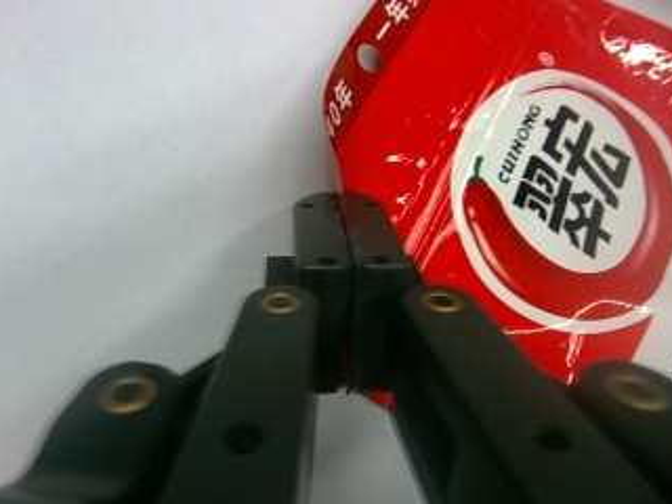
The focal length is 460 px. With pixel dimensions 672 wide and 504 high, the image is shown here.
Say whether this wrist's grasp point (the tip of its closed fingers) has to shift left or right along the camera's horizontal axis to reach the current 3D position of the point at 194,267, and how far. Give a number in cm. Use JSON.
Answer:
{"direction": "left", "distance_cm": 3.0}

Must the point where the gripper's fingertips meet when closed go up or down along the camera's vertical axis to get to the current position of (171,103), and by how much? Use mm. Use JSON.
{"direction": "up", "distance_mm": 35}

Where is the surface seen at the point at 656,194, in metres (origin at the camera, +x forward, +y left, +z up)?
(0.134, -0.090, 0.016)

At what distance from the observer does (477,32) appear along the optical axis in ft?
0.469

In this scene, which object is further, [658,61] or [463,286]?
[658,61]

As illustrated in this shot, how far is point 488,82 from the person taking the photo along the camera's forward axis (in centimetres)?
13.7

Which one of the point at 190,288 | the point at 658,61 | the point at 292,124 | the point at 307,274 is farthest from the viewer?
the point at 658,61

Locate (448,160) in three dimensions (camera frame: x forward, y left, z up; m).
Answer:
(0.125, -0.030, 0.025)

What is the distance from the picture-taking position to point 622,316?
11.6cm

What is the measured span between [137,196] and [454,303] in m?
0.078

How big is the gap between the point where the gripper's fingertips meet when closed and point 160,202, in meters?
0.041

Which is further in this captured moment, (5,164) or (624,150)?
(624,150)

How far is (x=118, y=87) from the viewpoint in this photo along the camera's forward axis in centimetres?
11.8

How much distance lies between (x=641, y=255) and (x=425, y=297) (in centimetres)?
7.9

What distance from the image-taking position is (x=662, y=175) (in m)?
0.137

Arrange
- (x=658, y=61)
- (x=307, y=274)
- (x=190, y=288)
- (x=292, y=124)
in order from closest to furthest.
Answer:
(x=307, y=274) → (x=190, y=288) → (x=292, y=124) → (x=658, y=61)

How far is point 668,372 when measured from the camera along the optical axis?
113 mm

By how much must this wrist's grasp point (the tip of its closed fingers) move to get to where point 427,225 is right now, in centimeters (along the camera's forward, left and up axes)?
(0.9, -2.6, 0.2)

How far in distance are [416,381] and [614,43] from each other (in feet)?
0.465

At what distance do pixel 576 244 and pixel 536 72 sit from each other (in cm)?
5.7

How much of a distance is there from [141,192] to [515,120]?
105 mm

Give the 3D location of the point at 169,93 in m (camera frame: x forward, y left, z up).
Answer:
(0.120, 0.045, 0.043)

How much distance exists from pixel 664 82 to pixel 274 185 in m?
0.128

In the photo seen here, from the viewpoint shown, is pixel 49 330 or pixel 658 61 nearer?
pixel 49 330

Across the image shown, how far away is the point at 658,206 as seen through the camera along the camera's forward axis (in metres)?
0.132

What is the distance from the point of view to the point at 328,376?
0.284 feet

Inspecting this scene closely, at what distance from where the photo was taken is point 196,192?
0.365 feet
